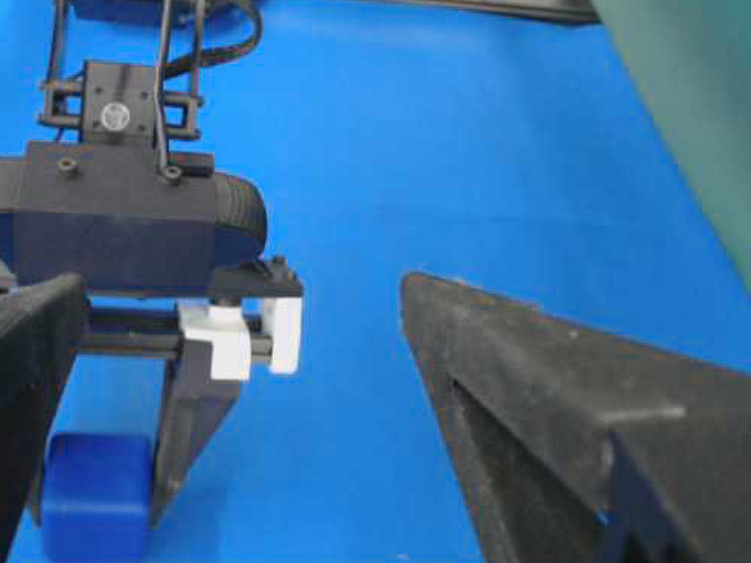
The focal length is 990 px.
| the blue block distance to camera | 37 cm. |
| estimated width of the blue block | 4 cm. |
| depth of the blue cloth located at [482, 149] | 66 cm. |
